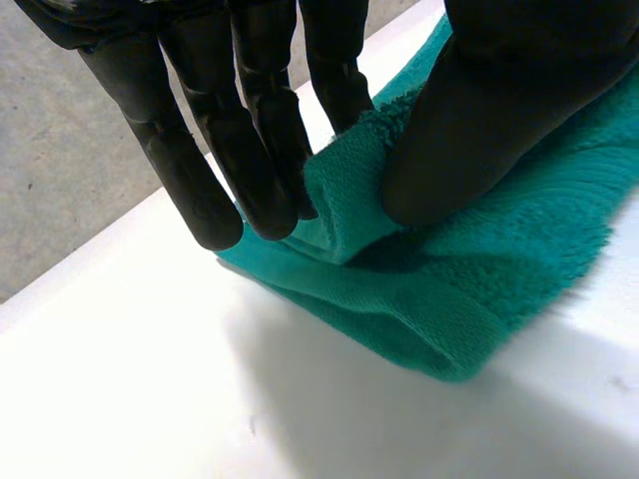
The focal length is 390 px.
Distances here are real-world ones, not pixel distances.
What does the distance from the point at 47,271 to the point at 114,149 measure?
194 mm

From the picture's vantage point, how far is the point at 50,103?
19.84 inches

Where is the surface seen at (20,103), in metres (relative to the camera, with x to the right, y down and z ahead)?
(-0.377, -0.176, 0.489)

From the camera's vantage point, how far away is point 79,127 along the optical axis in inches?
20.71

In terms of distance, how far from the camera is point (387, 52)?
613mm

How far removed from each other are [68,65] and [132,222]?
21.6 cm

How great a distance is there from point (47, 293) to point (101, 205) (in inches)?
5.62

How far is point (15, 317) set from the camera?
0.465m

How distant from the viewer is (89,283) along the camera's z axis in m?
0.457

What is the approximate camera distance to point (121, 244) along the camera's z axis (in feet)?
1.651

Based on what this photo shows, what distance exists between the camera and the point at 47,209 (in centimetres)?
52.7

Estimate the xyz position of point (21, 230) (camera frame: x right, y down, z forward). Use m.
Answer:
(-0.398, -0.017, 0.517)

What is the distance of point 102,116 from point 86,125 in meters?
0.024

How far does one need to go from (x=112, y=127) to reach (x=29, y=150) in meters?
0.104

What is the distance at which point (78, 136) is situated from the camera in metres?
0.528

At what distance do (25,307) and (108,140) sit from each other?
244 mm

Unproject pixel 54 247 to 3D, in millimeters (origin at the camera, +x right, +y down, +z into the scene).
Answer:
(-370, 7, 540)

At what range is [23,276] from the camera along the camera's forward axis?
0.528 m
